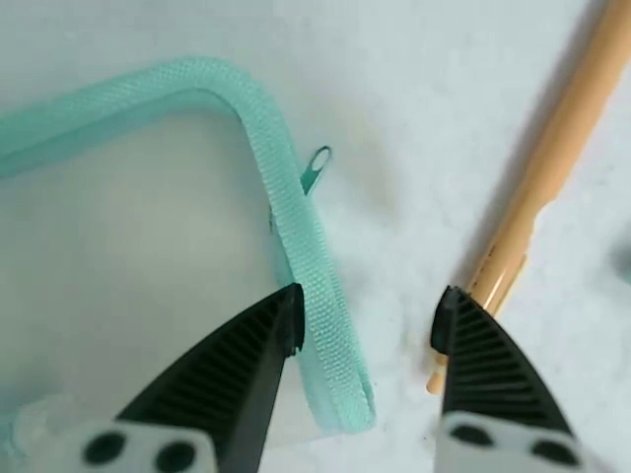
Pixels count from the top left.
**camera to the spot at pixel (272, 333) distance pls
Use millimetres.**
I'd say 110 mm.

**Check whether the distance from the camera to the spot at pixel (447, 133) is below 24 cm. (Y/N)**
Y.

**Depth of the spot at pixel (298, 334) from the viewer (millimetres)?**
Close to 130 mm.

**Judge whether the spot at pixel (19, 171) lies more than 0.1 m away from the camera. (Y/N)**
Y.

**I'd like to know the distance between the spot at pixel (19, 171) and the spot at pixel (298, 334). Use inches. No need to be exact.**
Around 4 in, point to point.

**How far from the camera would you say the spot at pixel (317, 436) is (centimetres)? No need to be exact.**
18 cm.

